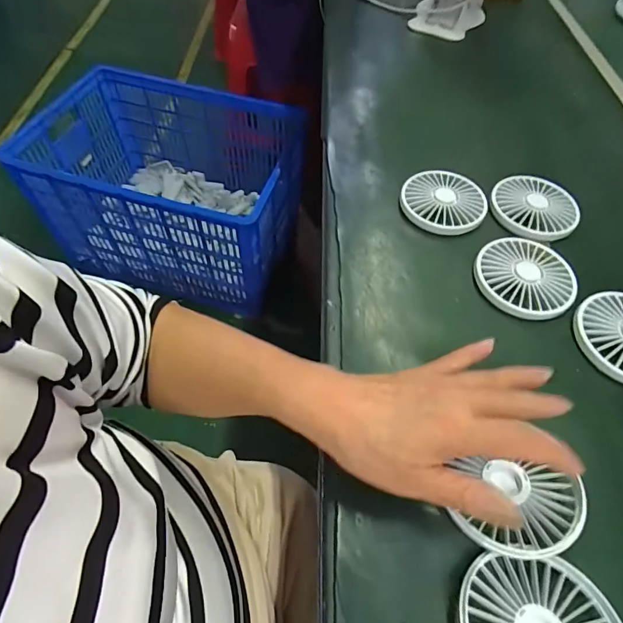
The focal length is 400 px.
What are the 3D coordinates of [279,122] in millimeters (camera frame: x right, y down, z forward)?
(-91, -544, 1161)

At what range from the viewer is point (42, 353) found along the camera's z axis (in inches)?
7.31

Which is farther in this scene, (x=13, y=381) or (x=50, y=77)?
(x=50, y=77)

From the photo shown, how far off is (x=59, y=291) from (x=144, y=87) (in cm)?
113.2

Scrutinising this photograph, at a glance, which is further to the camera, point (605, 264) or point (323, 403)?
point (605, 264)

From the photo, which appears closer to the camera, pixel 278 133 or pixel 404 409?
pixel 404 409

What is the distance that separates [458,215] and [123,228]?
0.852 meters

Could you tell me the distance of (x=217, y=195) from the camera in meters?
1.275

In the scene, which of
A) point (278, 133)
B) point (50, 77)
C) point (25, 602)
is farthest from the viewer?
point (50, 77)

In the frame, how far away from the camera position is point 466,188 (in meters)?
0.432

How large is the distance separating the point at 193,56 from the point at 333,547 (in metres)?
2.241

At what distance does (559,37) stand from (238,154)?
906mm

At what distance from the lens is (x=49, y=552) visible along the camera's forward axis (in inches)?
6.60

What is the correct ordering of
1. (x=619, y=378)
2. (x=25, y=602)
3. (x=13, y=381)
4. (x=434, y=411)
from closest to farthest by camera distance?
(x=25, y=602), (x=13, y=381), (x=434, y=411), (x=619, y=378)

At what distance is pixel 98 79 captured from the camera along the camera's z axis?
1111 mm

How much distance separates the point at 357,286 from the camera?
14.80 inches

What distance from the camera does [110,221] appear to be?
980 millimetres

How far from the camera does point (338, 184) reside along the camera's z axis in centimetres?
44.9

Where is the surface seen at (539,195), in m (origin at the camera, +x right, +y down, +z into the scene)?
(0.241, -0.122, 0.426)

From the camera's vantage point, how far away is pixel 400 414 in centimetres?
23.2

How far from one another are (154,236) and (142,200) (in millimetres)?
131

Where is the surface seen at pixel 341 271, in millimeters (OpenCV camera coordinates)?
(29, -38, 388)

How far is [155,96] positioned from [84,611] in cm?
126.2
